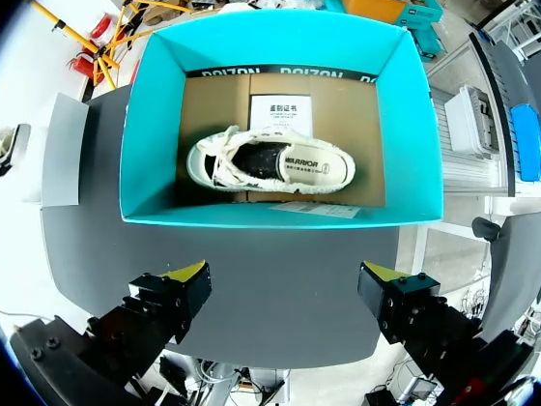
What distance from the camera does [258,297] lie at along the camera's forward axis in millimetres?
360

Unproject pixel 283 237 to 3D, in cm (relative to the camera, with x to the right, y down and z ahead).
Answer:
(2.2, 6.0, 35.0)

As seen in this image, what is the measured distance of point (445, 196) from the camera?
94.9cm

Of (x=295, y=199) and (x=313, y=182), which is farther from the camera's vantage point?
(x=295, y=199)

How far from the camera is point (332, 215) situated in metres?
0.237

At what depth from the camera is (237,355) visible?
374 mm

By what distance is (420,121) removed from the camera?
20.3 cm

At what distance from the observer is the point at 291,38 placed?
0.234m

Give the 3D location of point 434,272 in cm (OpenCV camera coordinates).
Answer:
(113.8, 50.9, 102.8)

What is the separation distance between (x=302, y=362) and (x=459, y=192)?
1410 mm

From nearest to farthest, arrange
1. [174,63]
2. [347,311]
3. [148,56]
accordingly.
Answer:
[148,56], [174,63], [347,311]

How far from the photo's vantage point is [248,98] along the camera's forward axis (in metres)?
0.340

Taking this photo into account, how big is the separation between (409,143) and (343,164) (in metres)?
0.111

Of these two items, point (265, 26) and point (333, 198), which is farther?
point (333, 198)

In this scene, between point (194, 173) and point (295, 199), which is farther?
point (295, 199)

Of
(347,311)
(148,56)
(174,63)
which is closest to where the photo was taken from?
(148,56)

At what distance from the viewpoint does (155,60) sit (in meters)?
0.224

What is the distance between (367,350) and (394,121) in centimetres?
50.7

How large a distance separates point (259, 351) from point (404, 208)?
41.5cm

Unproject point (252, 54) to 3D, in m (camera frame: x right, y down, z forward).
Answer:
(-0.035, -0.249, 0.277)

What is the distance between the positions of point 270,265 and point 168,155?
26.5 centimetres

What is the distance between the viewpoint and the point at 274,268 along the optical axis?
355 millimetres

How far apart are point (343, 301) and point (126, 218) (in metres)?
0.393
